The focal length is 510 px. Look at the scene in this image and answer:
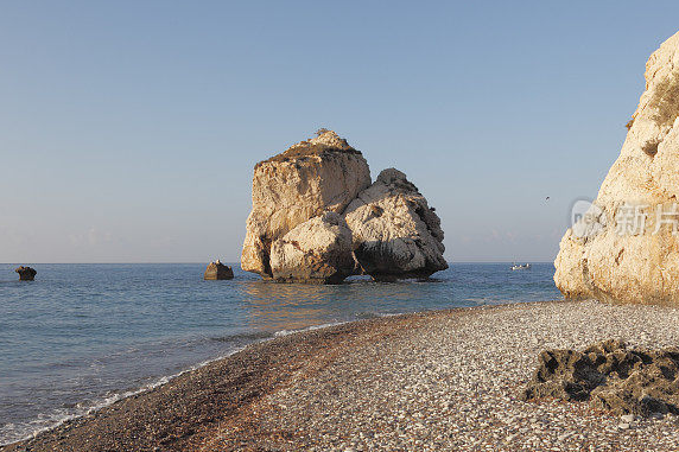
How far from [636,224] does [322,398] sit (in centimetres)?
1696

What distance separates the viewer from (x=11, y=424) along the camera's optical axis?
37.9 ft

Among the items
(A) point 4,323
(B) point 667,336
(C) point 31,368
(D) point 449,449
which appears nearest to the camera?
(D) point 449,449

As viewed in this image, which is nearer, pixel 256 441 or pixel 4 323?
pixel 256 441

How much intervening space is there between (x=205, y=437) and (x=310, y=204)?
56.4 m

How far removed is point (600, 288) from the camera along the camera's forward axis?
2354 centimetres

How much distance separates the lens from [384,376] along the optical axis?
41.6ft

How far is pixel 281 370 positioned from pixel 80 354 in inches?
365

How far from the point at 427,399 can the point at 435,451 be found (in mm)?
2694

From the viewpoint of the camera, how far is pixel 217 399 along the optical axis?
12421 mm

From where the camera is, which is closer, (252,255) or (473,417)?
(473,417)

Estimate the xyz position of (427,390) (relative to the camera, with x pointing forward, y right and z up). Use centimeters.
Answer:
(1072, 187, -346)

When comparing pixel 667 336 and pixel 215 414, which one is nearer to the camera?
pixel 215 414

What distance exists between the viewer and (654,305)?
810 inches

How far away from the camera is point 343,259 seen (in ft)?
199

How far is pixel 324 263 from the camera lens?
59.8 metres

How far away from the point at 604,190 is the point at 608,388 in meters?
17.8

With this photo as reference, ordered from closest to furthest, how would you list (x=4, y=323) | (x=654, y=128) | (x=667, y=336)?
(x=667, y=336) → (x=654, y=128) → (x=4, y=323)

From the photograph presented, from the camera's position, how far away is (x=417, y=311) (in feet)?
104

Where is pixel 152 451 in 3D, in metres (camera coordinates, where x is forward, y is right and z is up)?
(9.19, -3.27, -3.96)

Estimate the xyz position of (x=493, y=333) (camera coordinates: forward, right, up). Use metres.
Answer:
(17.68, 5.37, -3.76)

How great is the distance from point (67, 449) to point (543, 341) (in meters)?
12.2

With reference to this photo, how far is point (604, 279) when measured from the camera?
75.0 ft
